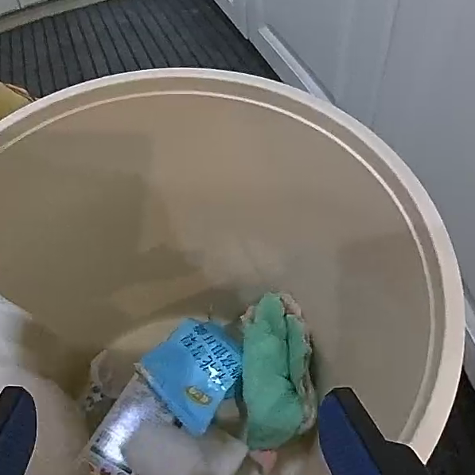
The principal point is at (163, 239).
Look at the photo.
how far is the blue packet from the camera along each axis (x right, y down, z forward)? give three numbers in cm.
(1.8, 7.6, 37.1)
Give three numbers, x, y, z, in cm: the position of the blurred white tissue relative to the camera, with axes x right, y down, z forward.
(0.3, 13.8, 33.2)
